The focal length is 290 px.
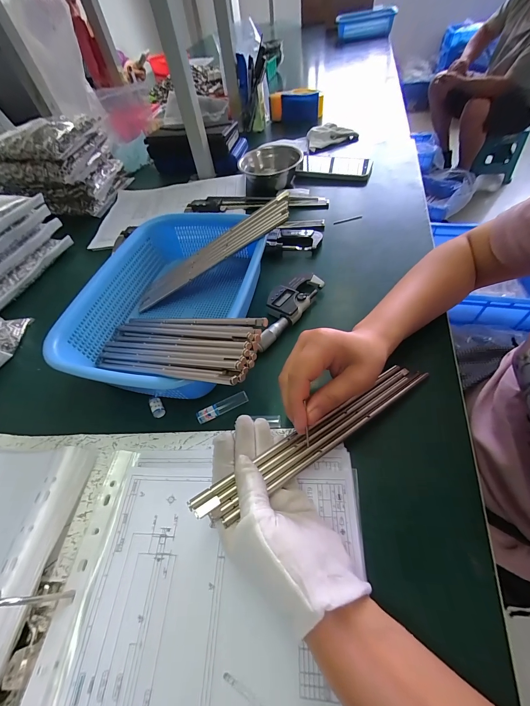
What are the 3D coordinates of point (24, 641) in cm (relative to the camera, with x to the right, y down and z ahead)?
(-18.3, 22.0, 21.7)

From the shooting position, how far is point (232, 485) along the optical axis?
0.227 metres

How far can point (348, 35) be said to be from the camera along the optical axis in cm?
119.5

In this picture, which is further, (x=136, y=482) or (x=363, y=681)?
(x=136, y=482)

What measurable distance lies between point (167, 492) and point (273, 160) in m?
0.639

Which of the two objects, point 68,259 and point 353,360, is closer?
point 353,360

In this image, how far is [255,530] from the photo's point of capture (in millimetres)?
183

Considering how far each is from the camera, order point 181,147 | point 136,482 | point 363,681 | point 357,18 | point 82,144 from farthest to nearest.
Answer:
point 357,18 → point 181,147 → point 82,144 → point 136,482 → point 363,681

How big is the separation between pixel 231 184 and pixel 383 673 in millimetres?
715

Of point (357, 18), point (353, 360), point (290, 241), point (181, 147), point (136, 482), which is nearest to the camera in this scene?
point (353, 360)

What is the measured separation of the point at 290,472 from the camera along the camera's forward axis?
0.235m

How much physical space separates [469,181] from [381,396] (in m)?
1.728

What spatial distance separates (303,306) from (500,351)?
0.909ft

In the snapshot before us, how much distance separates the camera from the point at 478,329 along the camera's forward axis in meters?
0.671

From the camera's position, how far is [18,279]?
0.471 meters

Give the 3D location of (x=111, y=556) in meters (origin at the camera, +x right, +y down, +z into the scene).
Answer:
(-0.130, 0.173, 0.242)

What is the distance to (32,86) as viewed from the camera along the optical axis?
0.548m

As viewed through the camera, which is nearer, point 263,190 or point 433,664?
point 433,664

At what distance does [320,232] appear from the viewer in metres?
0.468

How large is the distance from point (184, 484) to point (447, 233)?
891 mm

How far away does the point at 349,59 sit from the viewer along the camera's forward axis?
3.998 feet

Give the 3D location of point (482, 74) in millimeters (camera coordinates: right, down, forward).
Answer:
(1048, -1343, 1379)

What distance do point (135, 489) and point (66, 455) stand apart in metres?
0.075
